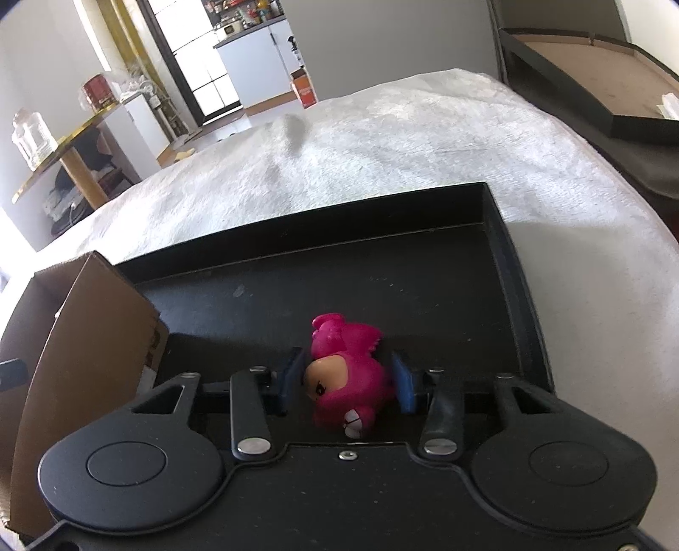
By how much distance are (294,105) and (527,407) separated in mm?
2555

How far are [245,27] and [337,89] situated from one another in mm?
1518

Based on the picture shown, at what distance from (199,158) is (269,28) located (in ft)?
7.162

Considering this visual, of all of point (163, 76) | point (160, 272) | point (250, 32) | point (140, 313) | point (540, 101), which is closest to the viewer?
point (140, 313)

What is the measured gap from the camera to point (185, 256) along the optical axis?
0.842 ft

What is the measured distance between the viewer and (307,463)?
2.06 inches

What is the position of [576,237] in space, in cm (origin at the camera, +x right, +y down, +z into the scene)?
(15.5, -2.7, 17.3)

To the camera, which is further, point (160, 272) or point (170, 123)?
point (170, 123)

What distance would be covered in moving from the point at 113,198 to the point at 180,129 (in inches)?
75.88

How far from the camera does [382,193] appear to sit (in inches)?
10.82

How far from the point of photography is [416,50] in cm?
115.1

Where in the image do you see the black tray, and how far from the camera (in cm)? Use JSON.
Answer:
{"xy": [492, 237], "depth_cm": 18.0}

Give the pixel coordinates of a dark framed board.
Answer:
(594, 85)

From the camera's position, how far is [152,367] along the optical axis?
0.196m

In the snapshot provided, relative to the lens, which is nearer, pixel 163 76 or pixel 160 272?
pixel 160 272

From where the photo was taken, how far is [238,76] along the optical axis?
2.163 m

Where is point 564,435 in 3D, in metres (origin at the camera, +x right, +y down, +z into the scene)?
(0.047, 0.035, 0.051)

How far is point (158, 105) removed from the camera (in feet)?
7.763

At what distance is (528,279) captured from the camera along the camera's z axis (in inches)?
6.61
